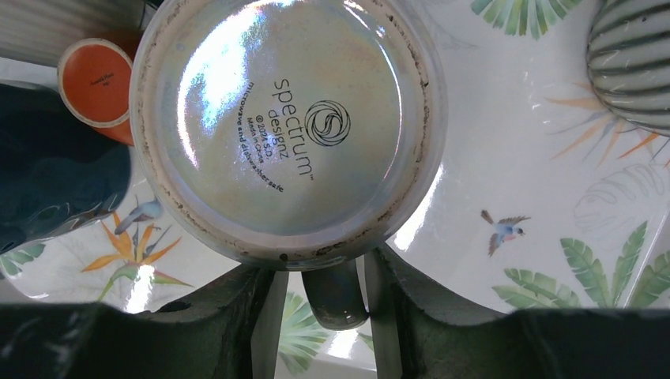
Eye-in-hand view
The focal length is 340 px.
After mirroring the image top-to-bottom, on which side of the gripper, left or right, would the orange cup sit? left
With two side-by-side cameras at this spot, which would have the smaller pixel offset between views: the orange cup or the mug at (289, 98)? the orange cup
Seen from the camera, is the motion right or left when the hand shifts sideways from where the mug is to where the orange cup is? left
